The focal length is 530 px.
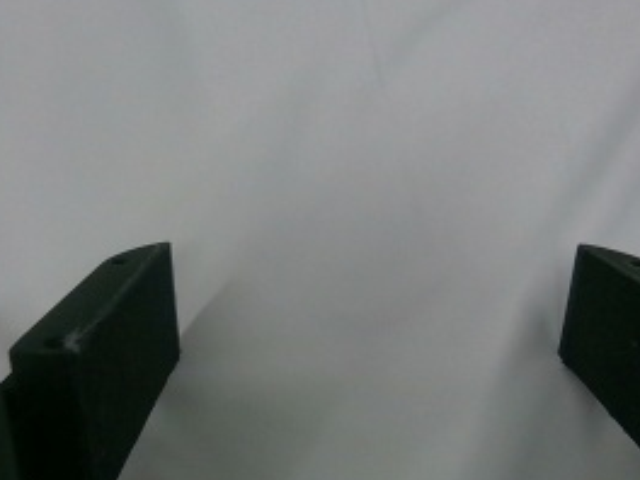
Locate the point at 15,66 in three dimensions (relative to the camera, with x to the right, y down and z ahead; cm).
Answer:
(-8.2, -4.7, 14.2)

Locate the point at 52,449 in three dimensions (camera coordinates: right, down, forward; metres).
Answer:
(-0.031, 0.025, 0.061)

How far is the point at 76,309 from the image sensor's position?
2.66 inches

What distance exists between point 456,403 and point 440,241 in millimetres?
35

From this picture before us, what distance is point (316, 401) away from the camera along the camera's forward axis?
0.324 ft

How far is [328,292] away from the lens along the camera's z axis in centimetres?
11.0

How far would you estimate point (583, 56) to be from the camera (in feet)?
0.47

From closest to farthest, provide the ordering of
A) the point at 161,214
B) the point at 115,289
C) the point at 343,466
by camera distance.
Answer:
the point at 115,289, the point at 343,466, the point at 161,214

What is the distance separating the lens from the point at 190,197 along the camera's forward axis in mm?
121

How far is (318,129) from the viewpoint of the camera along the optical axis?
0.428ft

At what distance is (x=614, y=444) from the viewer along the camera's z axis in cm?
9.4

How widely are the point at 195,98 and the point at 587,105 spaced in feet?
0.33

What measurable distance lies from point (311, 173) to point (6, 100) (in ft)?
0.27

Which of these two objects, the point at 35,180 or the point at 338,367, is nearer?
the point at 338,367

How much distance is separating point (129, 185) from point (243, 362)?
51 millimetres

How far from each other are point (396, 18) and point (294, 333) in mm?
98

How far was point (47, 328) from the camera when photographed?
0.06m

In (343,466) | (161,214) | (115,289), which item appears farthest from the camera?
(161,214)

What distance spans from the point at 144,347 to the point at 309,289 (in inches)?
1.61

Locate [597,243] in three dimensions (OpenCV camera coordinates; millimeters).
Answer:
(61, 1, 115)

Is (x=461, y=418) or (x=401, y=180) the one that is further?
(x=401, y=180)

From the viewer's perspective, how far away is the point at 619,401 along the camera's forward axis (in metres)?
0.08

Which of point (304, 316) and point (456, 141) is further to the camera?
point (456, 141)
